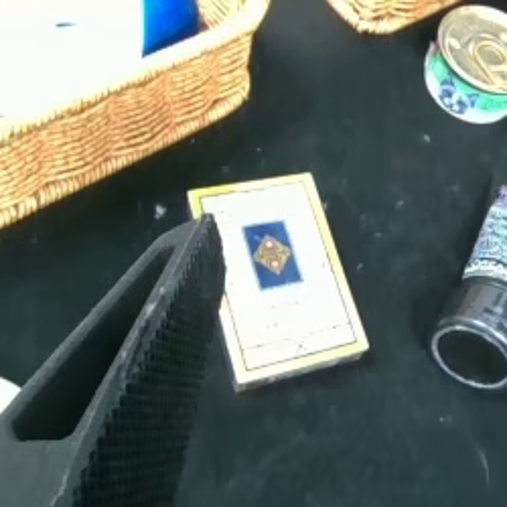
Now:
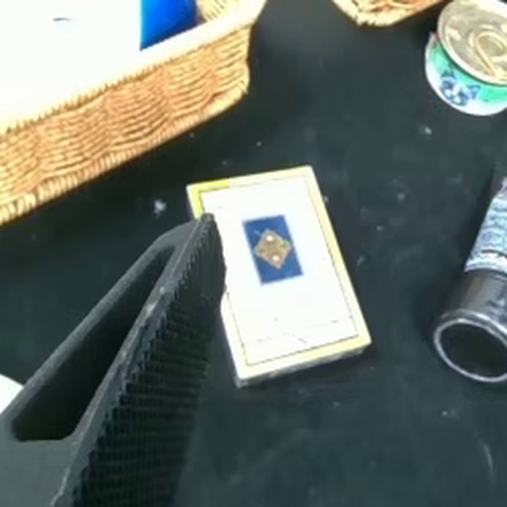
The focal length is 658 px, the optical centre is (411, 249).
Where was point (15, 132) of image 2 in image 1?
[18, 137]
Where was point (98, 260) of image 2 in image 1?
[98, 264]
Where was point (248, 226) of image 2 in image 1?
[248, 231]
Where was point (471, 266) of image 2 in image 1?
[469, 274]
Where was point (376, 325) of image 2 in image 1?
[374, 331]
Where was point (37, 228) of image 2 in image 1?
[38, 231]
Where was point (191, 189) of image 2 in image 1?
[192, 194]
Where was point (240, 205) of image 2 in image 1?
[240, 211]
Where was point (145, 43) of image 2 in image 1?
[147, 49]
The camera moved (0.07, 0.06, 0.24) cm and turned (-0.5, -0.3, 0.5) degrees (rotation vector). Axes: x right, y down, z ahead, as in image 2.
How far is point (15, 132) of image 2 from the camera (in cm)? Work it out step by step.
Same point in image 1: (18, 137)
Lens distortion: small
Without the rotation = (18, 137) rotated by (0.5, 0.3, -0.5) degrees = (21, 135)
Shift in x = 21 - 15 = 6 px, too small to triangulate
Depth by eye ≈ 25.1 cm
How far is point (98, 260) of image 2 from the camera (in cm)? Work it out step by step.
Same point in image 1: (98, 264)
Lens distortion: small
Without the rotation = (98, 264) rotated by (0.5, 0.3, -0.5) degrees = (102, 261)
Shift in x = 102 - 98 = 4 px, too small to triangulate
Depth by eye ≈ 29.8 cm
